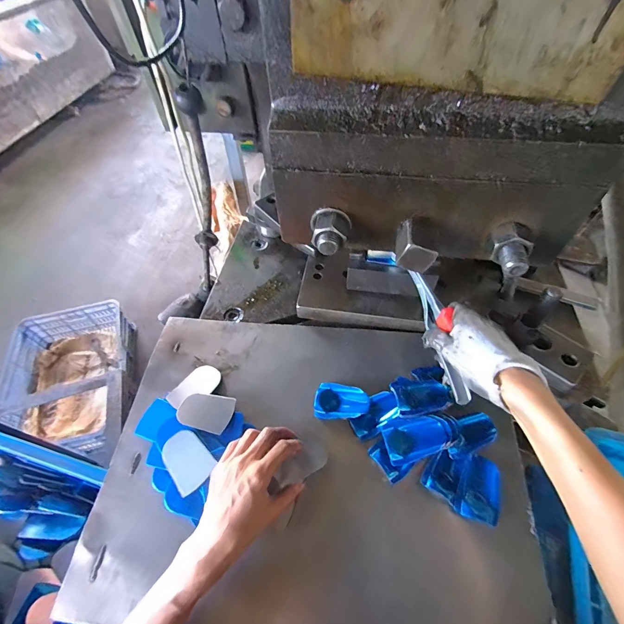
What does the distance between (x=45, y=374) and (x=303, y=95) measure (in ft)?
5.455

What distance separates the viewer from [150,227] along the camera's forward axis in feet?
6.805

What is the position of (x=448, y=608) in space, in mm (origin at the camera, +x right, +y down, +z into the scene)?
(170, 369, 411)

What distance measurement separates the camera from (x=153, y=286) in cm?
178.9

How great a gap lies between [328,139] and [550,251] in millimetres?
211

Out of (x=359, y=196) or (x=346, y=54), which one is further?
(x=359, y=196)

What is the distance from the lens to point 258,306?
517mm

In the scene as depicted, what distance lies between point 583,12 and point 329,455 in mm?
408

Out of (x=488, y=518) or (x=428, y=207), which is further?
(x=488, y=518)

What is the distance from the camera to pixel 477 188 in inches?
9.95

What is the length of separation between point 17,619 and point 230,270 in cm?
51.3

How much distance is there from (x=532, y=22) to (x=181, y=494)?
47.3cm

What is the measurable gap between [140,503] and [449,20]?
502 millimetres

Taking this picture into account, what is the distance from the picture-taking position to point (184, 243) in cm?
187.8

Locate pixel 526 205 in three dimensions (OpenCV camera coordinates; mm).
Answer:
(166, -82, 256)

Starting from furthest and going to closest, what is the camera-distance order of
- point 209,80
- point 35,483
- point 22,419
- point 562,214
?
point 22,419, point 209,80, point 35,483, point 562,214

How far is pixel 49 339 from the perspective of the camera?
1475 millimetres

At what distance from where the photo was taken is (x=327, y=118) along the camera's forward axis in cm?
23.9

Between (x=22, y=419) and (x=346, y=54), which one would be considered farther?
(x=22, y=419)

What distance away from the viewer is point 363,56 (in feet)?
0.695

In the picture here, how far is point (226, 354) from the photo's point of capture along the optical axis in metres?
0.464

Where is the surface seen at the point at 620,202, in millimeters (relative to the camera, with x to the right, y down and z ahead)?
(1284, -454, 1377)

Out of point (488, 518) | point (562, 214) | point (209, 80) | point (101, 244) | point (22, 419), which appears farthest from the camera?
point (101, 244)
